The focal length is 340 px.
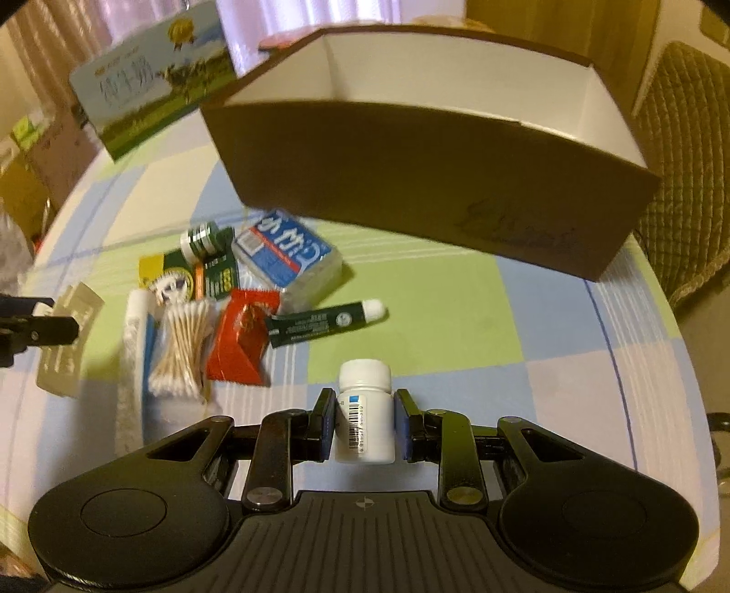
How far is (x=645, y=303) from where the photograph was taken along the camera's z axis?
210 millimetres

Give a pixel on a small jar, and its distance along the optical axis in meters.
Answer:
(201, 237), 0.260 meters

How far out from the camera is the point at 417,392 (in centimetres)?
20.4

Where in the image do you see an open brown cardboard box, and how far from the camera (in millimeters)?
(411, 151), 193 millimeters

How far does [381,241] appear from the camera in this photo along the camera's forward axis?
266mm

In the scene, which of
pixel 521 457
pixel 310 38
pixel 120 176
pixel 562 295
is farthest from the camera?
pixel 120 176

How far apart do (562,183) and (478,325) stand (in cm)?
10.9

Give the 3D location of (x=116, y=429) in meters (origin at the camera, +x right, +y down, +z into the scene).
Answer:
(-0.178, 0.081, 0.187)

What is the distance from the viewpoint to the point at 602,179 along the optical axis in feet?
0.495

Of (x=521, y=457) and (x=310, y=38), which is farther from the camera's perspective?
(x=310, y=38)

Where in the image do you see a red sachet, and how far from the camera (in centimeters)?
[242, 338], 20.9 centimeters

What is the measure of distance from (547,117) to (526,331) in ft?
0.960

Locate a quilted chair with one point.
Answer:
[680,151]

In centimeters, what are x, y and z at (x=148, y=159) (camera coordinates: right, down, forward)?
(-32.2, -23.3, 39.6)

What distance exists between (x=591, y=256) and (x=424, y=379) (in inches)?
5.97

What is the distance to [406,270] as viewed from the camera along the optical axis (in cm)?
24.9

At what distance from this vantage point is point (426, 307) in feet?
0.763

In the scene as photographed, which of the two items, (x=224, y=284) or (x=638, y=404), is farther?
(x=224, y=284)

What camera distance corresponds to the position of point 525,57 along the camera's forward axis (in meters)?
0.262

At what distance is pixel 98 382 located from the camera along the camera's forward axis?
0.741ft

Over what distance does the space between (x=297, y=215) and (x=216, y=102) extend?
0.125 metres

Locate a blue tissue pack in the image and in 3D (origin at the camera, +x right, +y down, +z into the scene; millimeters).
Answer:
(288, 256), at (-53, -42, 232)

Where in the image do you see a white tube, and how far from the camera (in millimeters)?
[132, 347], 212 millimeters
